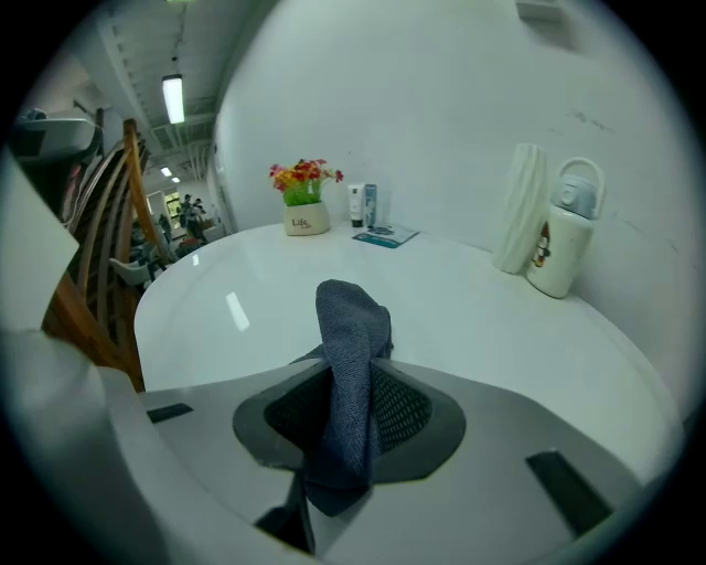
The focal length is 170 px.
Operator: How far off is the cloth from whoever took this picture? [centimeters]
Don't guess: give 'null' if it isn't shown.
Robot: 10 centimeters.
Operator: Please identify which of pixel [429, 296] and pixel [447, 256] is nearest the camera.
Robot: Pixel [429, 296].
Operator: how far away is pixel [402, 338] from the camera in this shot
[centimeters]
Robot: 15 centimeters.
